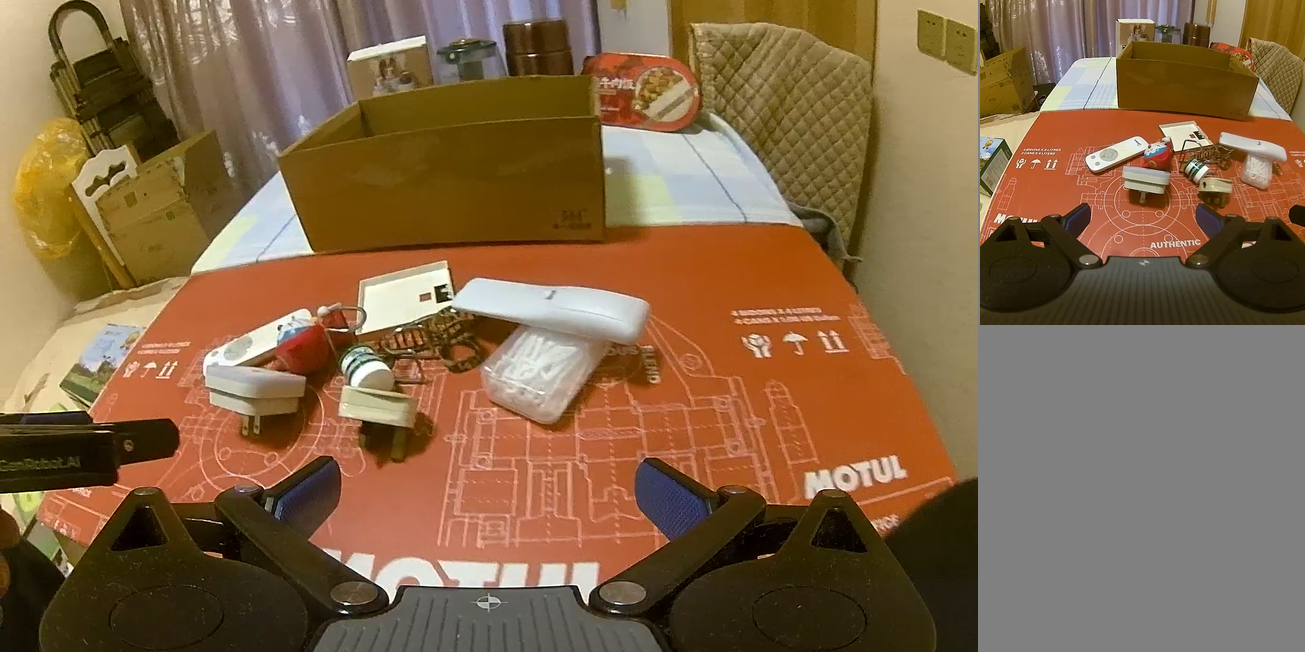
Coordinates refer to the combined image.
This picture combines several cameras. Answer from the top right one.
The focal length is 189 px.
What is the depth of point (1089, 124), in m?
0.408
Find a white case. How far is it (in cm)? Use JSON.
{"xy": [1253, 148], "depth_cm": 31.0}
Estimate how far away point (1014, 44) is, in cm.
117.8
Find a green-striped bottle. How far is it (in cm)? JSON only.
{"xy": [1195, 169], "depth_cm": 28.8}
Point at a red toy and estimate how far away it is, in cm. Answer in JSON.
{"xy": [1157, 157], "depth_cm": 28.8}
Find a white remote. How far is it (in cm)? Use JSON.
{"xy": [1114, 156], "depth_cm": 31.7}
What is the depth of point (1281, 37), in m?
0.616
